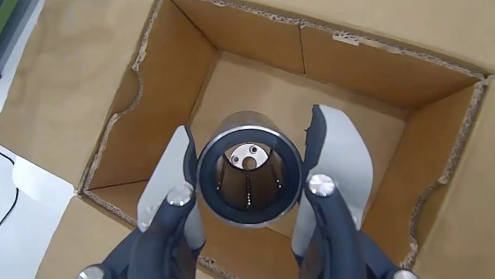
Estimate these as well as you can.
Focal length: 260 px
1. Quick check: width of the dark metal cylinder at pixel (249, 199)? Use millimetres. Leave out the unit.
45
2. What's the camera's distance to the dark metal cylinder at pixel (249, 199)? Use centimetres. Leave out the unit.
11.6
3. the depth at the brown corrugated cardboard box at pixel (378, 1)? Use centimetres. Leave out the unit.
19.6
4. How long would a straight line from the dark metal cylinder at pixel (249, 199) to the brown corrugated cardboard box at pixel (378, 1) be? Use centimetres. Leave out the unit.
18.3
